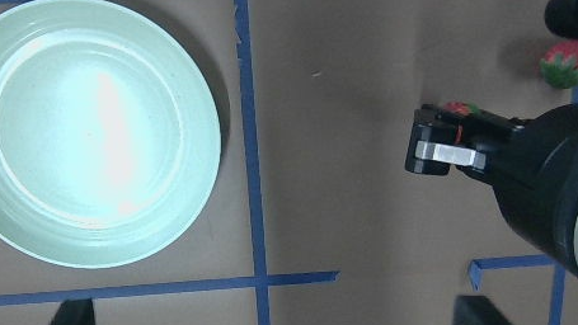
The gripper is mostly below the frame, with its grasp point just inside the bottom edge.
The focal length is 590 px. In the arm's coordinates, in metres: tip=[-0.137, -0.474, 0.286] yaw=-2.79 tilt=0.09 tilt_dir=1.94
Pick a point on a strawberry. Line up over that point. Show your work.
Strawberry: at (565, 65)
Spot straight below the gripper: (253, 105)
Gap right in the picture ~ 0.210 m
Gap up in the picture ~ 0.029 m
Picture right, in the arm's axes = (cos(yaw), sin(yaw)) = (cos(-2.79), sin(-2.79)) = (-0.939, -0.344)
Picture up, in the arm's axes = (-sin(yaw), cos(yaw)) = (0.344, -0.939)
Move = gap right * picture right + gap up * picture up = 0.210 * (-0.939, -0.344) + 0.029 * (0.344, -0.939) = (-0.187, -0.099) m
Goal = tip + move = (-0.137, -0.474) + (-0.187, -0.099) = (-0.324, -0.573) m
Distance to move = sqrt((-0.187)**2 + (-0.099)**2) = 0.212 m
Lined up before the move (within 0.02 m)? 0.212 >= 0.02, so no
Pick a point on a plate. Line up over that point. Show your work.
Plate: at (80, 126)
Spot straight below the gripper: (253, 105)
Gap right in the picture ~ -0.127 m
Gap up in the picture ~ -0.011 m
Picture right, in the arm's axes = (cos(yaw), sin(yaw)) = (cos(-2.79), sin(-2.79)) = (-0.939, -0.344)
Picture up, in the arm's axes = (-sin(yaw), cos(yaw)) = (0.344, -0.939)
Move = gap right * picture right + gap up * picture up = -0.127 * (-0.939, -0.344) + (-0.011) * (0.344, -0.939) = (0.115, 0.054) m
Goal = tip + move = (-0.137, -0.474) + (0.115, 0.054) = (-0.022, -0.420) m
Distance to move = sqrt(0.115**2 + 0.054**2) = 0.127 m
Lined up before the move (within 0.02 m)? 0.127 >= 0.02, so no
